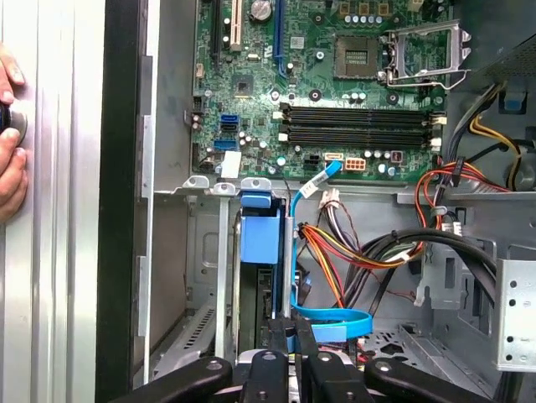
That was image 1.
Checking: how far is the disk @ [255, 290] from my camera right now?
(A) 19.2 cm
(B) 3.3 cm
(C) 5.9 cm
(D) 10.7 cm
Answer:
(A)
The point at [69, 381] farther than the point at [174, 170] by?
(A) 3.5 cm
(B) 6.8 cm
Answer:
(B)
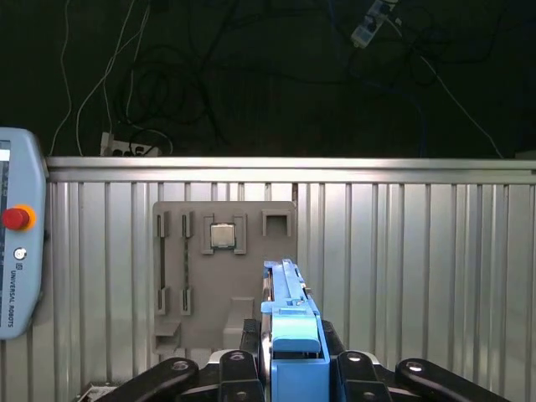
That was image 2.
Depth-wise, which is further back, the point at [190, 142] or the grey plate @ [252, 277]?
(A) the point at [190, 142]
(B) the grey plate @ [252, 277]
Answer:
(A)
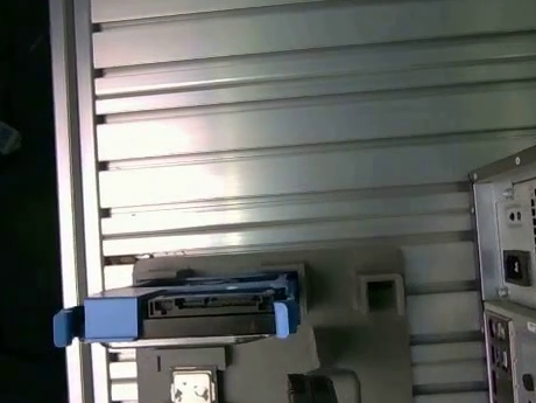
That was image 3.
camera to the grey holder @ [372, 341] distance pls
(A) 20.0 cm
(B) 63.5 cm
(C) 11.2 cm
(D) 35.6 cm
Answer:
(D)
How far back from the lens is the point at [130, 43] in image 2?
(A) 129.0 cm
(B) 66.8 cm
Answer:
(A)
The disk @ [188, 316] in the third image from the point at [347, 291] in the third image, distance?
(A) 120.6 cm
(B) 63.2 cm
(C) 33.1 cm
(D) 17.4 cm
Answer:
(D)
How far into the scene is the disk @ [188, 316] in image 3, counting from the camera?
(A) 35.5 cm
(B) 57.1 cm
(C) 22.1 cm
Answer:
(C)
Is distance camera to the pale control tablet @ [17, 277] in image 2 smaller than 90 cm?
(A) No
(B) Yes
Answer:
(B)
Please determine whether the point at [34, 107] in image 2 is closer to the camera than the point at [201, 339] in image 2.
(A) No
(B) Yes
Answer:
(A)
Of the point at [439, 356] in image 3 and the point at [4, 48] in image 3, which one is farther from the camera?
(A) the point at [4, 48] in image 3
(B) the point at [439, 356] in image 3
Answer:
(A)
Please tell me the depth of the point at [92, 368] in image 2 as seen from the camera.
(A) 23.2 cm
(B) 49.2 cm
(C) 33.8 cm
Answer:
(B)
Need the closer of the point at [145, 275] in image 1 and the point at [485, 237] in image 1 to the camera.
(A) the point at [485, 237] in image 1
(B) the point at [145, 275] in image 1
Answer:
(B)
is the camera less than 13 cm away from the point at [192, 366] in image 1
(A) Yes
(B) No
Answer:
(A)
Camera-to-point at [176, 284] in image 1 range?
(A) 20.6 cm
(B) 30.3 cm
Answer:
(B)
